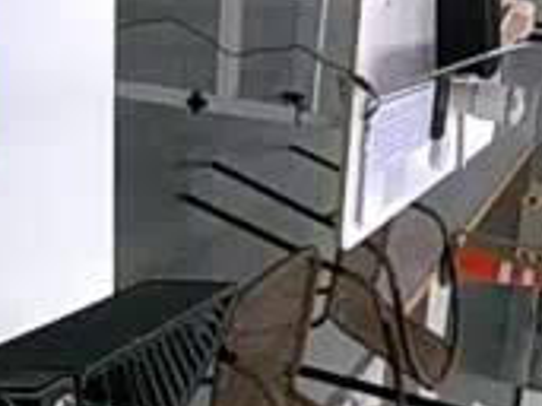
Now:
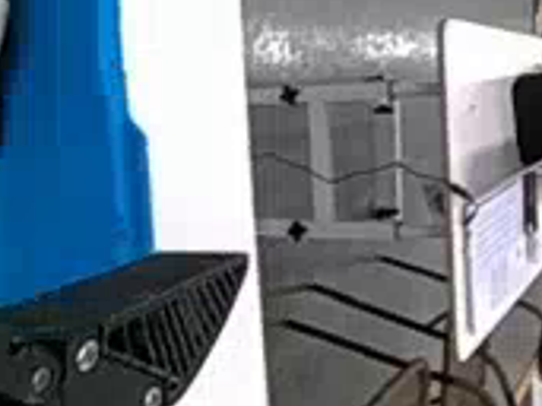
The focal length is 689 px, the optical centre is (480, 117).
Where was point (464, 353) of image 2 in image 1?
[348, 243]
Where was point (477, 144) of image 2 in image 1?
[389, 41]
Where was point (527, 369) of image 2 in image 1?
[427, 274]
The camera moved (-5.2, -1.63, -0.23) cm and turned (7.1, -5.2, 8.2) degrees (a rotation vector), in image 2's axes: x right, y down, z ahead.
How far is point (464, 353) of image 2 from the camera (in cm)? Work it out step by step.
Same point in image 1: (348, 243)
Lens distortion: small
With the camera's turn undone = (348, 243) rotated by (-7.1, 5.2, -8.2) degrees = (434, 345)
Disparity in x = 434 - 464 = -30 px
Pixels from centre = 434 - 480 = -46 px
Depth = (focal length * move right - pixels from centre * move ahead) / disparity = (689 * (-5.2) - (-46) * (-0.23)) / (-30) = (-3582.8 - 10.58) / (-30) = -3593.38 / (-30) = 119.8 cm
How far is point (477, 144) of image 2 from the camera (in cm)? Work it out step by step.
Same point in image 1: (389, 41)
Lens distortion: small
With the camera's turn undone = (389, 41) rotated by (-7.1, 5.2, -8.2) degrees = (449, 136)
Disparity in x = 449 - 477 = -28 px
Pixels from centre = 449 - 480 = -31 px
Depth = (focal length * move right - pixels from centre * move ahead) / disparity = (689 * (-5.2) - (-31) * (-0.23)) / (-28) = (-3582.8 - 7.13) / (-28) = -3589.93 / (-28) = 128.2 cm
